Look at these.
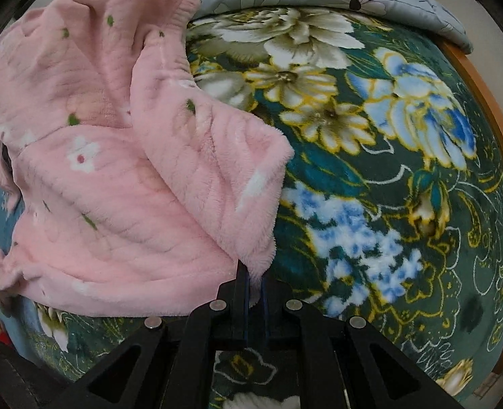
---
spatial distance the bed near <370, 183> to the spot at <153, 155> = 0.175 m
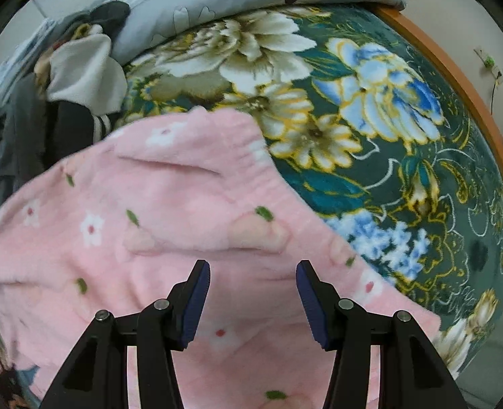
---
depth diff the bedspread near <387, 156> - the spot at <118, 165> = 0.023 m
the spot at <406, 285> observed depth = 0.139 m
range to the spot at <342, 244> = 0.131 m
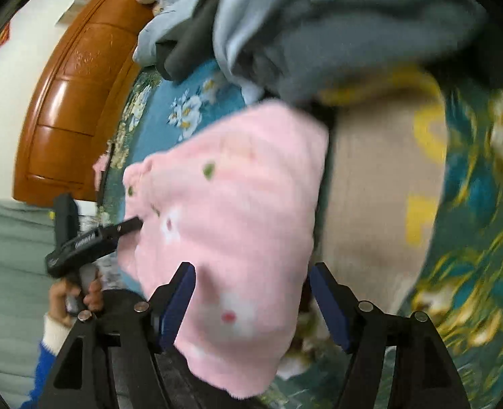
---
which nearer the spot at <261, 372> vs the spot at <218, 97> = the spot at <261, 372>
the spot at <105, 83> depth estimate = 0.765 m
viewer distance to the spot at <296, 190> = 0.133 m
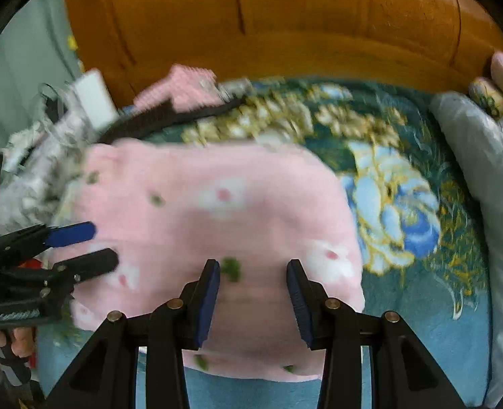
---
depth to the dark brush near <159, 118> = 0.381 m
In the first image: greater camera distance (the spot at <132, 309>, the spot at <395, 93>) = the spot at <395, 93>
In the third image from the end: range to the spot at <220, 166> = 0.143 m
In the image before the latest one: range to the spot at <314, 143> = 0.150 m
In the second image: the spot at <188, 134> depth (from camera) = 0.134 m
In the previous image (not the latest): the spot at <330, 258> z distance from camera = 0.157 m
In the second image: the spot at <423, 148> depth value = 0.165 m
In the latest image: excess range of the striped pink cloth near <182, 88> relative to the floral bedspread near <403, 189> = 0.181 m
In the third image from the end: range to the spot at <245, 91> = 0.195 m
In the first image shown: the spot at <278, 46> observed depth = 0.199 m
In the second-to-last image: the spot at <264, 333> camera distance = 0.111 m
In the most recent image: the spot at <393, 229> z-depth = 0.205 m
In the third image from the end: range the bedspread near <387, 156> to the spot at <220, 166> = 0.161 m
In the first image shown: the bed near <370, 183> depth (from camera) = 0.150 m
